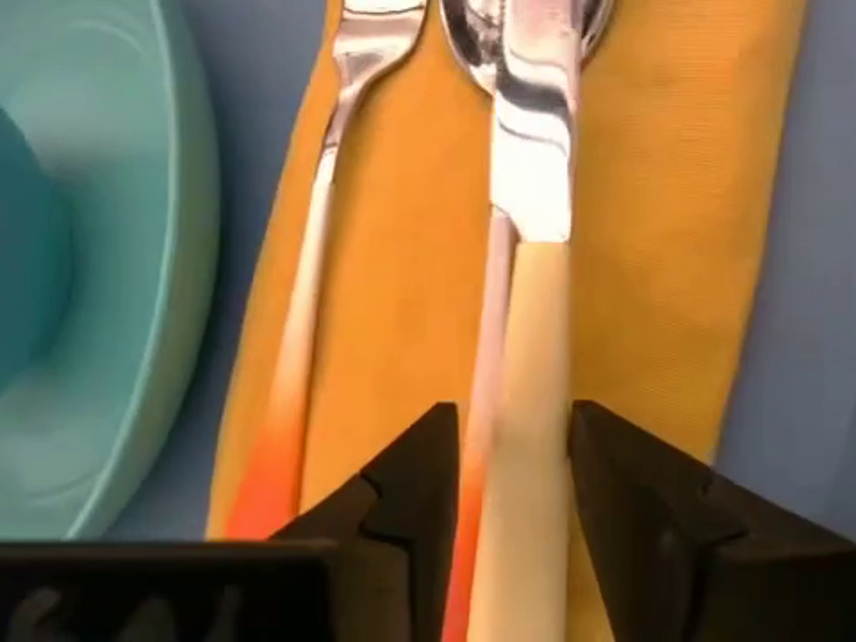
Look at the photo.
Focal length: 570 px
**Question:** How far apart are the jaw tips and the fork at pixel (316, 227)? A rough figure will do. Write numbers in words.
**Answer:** seven centimetres

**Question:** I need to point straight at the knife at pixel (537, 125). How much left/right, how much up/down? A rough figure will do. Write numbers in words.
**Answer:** one centimetre to the right; five centimetres up

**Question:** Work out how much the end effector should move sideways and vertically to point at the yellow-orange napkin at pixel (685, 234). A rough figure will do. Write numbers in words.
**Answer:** three centimetres to the right; three centimetres up

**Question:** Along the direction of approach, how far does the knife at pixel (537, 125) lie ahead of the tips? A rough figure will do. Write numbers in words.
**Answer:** three centimetres

